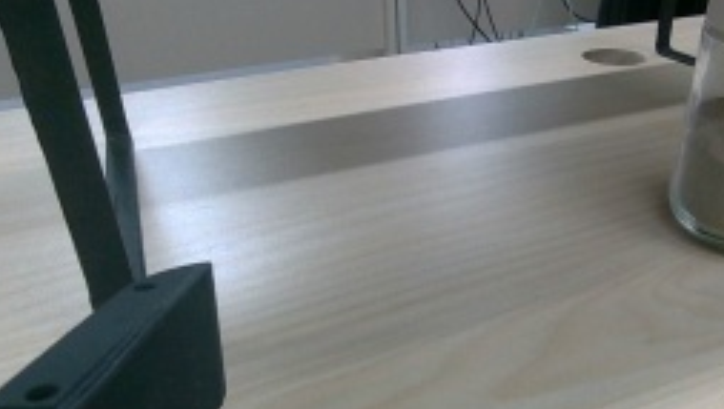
Input: Estimate how far from the lens the point at x=133, y=47 is. (Unit: feet)
Output: 5 feet
Input: Tell me the distance from the viewpoint to the point at x=233, y=15. (Unit: feet)
Output: 5 feet
Input: How far does the point at x=181, y=41 lie from the point of view of this shot (feet)?
Output: 5 feet
Input: For this image, determine the depth of the point at x=121, y=7. (Unit: feet)
Output: 5 feet
Input: Give the depth of the point at x=190, y=55 relative to the camera. (Unit: feet)
Output: 5 feet
